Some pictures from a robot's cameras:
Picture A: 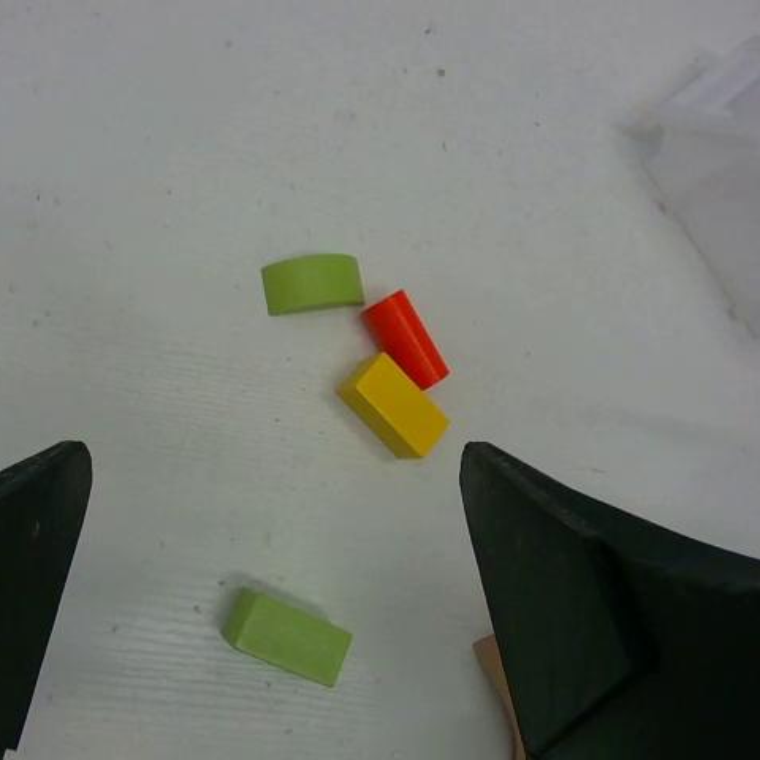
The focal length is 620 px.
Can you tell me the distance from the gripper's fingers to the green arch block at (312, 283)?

17.3 cm.

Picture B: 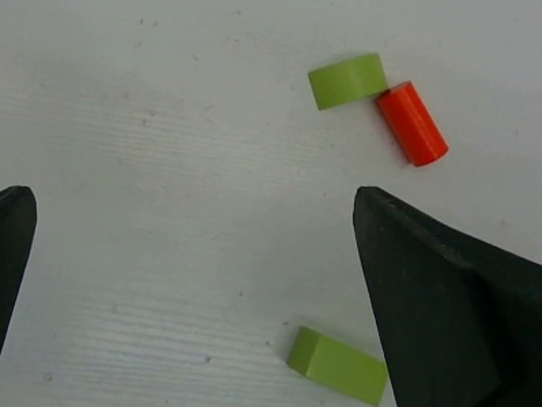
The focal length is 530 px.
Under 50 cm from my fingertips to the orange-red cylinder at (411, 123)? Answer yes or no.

Yes.

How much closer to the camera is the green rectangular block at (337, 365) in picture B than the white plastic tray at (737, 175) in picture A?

6.6 cm.

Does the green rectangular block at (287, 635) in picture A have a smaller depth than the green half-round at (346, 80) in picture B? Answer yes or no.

Yes.

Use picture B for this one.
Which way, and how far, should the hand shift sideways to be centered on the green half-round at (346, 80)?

Right: 8.8 cm.

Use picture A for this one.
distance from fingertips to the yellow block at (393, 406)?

16.0 cm.

